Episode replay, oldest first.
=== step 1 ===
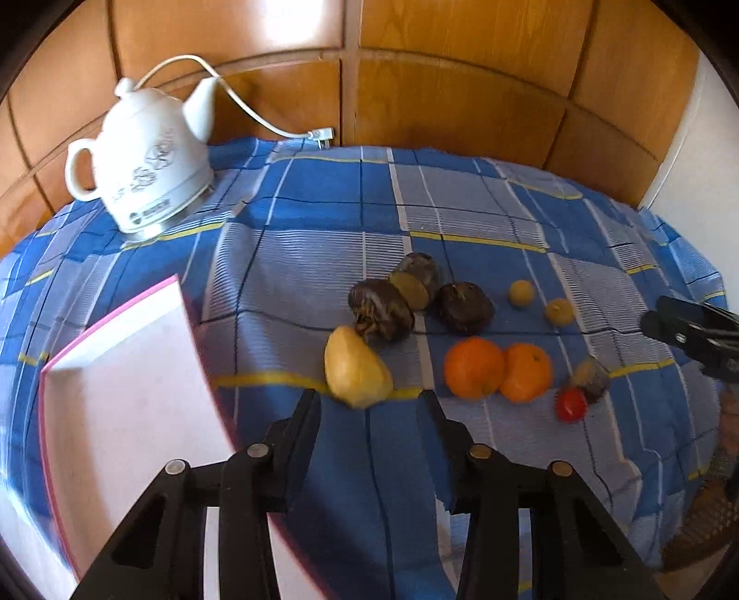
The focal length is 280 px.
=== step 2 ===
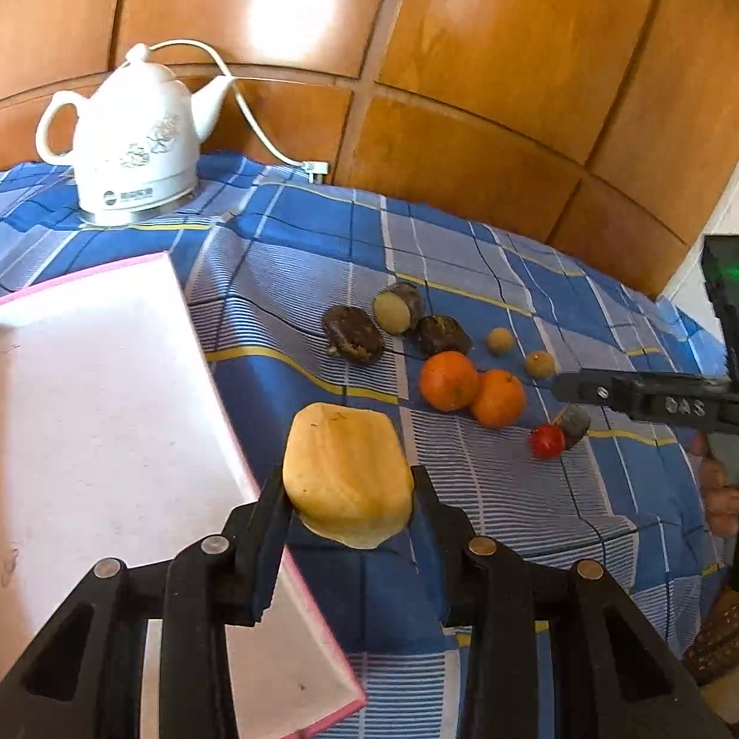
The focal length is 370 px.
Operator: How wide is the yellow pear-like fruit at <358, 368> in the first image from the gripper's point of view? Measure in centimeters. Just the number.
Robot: 4.7
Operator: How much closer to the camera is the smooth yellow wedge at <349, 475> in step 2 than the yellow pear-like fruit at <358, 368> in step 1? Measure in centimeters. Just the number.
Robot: 6.0
